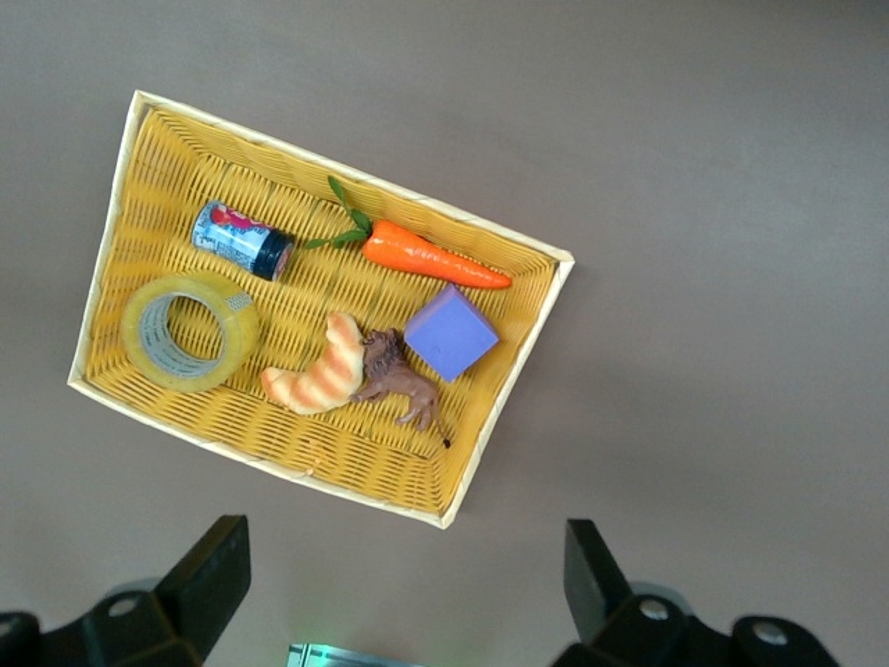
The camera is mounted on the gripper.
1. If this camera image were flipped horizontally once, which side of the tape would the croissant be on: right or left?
left
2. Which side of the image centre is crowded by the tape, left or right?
left
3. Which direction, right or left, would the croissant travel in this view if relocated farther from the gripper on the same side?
left
